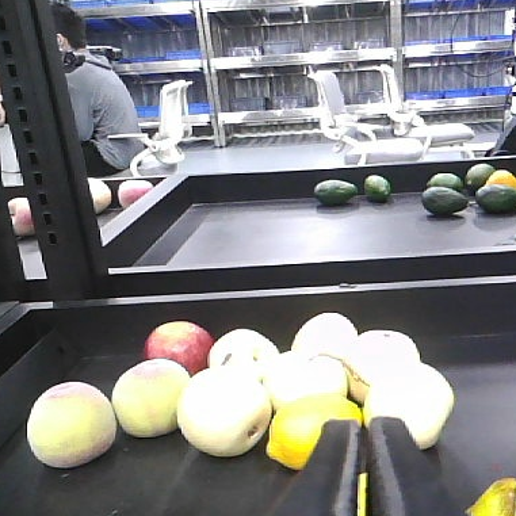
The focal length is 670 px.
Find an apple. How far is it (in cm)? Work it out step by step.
Location: (71, 420)
Edge pixels: (57, 385), (83, 463)
Span in the image = √((83 - 57)² + (463 - 385)²) = 82 px
Actual span ≈ 7.9 cm
Distance from the camera = focal length · actual span / span in the image = 670 · 7.9 / 82 = 64.5 cm
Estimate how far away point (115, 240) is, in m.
1.115
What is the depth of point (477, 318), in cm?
84.5
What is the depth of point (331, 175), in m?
1.601
